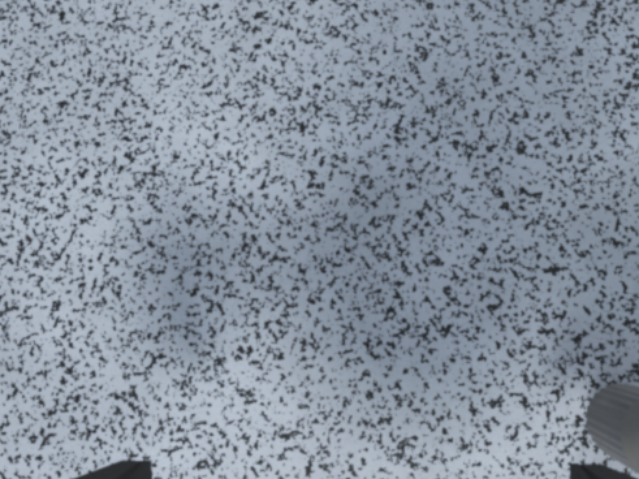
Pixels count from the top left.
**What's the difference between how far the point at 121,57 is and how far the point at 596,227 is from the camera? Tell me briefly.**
Around 1.3 inches, I think.

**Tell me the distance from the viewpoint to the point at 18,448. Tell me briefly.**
Depth: 8.5 inches.

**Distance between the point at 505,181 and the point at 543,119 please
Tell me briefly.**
About 1.1 inches apart.

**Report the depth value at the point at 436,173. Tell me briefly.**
Its depth is about 8.3 inches.

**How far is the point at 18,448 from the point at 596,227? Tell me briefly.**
~8.6 inches

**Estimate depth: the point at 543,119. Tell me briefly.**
Looks like 8.2 inches.

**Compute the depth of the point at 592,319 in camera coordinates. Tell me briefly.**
Somewhere near 7.8 inches.

